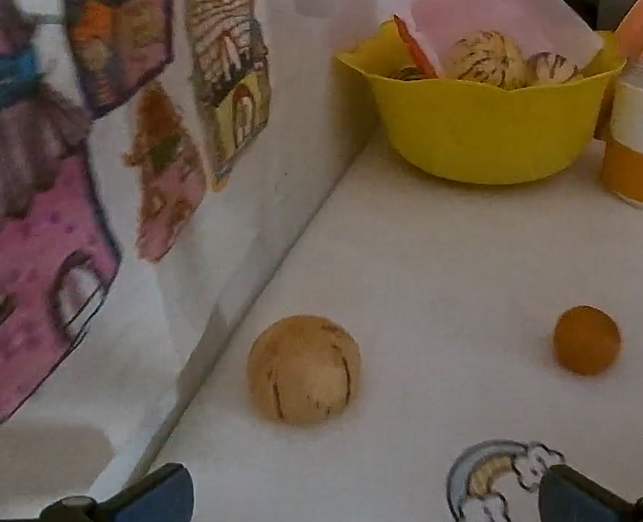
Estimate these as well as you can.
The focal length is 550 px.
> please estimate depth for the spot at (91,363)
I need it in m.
The camera is 0.157 metres from the spot at (91,363).
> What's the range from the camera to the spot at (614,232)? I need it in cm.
33.5 centimetres, roughly.
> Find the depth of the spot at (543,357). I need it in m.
0.243 metres from the camera.
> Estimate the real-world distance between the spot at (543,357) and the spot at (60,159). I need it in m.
Close to 0.221 metres.
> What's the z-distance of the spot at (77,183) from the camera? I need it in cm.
About 14.4 centimetres.
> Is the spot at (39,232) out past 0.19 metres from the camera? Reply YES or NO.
NO
